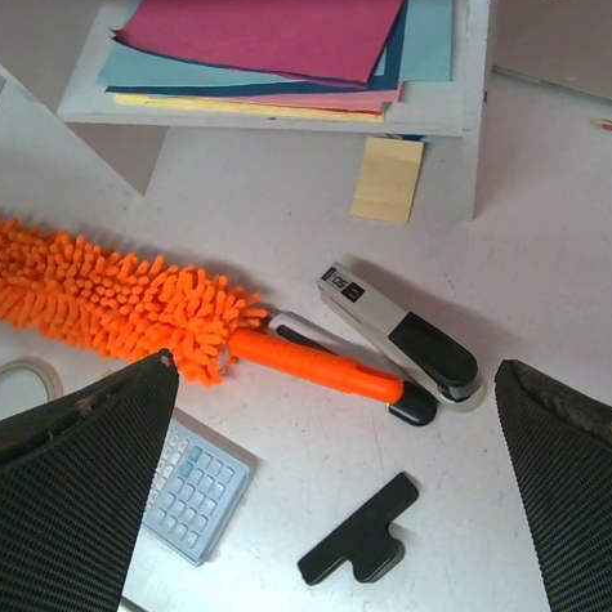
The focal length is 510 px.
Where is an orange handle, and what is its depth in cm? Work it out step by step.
Position in the image: (330, 370)
Opposite edges: (228, 339), (402, 392)
Size in the image = √((402 − 228)² + (392 − 339)²) = 182 px
Real size ≈ 14.0 cm
Depth = focal length × real size / size in the image = 510 × 14.0 / 182 = 39.2 cm
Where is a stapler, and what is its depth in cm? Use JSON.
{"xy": [427, 354], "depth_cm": 34.1}
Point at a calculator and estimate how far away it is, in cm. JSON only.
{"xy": [204, 470], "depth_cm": 38.8}
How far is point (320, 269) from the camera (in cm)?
44.0
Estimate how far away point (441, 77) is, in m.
0.324
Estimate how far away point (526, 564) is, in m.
0.338
